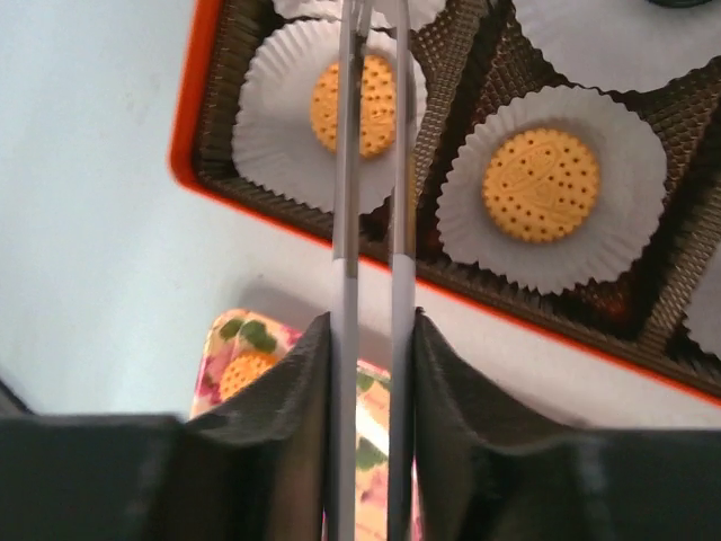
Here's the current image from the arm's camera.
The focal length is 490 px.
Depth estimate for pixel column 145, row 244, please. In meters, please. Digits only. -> 0.308
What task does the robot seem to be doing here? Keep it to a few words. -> Moving cookies to or from a tray
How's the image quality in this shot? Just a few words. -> Somewhat soft, blurry in places
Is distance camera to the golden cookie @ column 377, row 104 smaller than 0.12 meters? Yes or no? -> no
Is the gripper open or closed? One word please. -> Open
